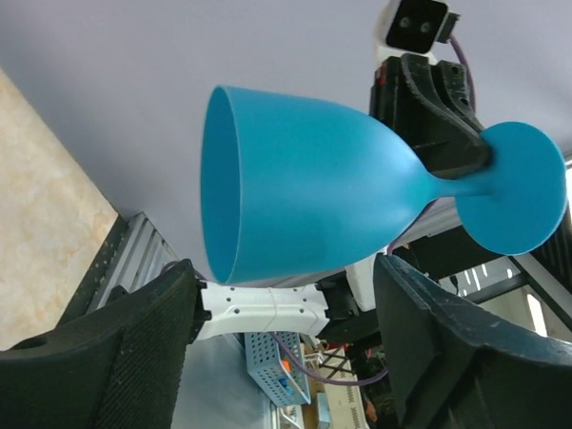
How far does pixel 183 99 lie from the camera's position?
0.727 m

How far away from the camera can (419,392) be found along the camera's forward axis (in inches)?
3.84

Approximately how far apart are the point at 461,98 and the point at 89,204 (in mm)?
594

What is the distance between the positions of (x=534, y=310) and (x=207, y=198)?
15.621ft

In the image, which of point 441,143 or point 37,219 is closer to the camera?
point 441,143

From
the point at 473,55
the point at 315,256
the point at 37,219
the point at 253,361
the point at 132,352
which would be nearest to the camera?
the point at 132,352

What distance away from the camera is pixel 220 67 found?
2.314ft

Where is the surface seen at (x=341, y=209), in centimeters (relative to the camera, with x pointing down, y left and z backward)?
(-0.2, -2.1, -15.3)

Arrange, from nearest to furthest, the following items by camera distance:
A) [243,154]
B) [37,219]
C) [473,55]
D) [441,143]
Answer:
1. [243,154]
2. [441,143]
3. [37,219]
4. [473,55]

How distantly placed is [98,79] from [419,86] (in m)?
0.596

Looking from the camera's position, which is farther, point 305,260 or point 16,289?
point 16,289

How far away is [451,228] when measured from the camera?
0.986 metres

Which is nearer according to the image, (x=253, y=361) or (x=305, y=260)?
(x=305, y=260)

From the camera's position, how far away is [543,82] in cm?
74.2

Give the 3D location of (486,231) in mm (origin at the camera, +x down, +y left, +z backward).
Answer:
(10, -116, -236)

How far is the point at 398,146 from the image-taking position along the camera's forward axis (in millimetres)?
176

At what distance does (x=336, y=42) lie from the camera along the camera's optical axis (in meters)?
0.698

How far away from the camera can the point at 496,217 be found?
0.230m

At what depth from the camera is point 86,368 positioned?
0.067 meters

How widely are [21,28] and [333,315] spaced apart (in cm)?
66.6

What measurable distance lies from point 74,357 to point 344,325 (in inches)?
22.77

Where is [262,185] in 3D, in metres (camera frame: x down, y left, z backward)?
(-0.010, 0.008, -0.140)

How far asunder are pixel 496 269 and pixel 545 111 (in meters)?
4.370
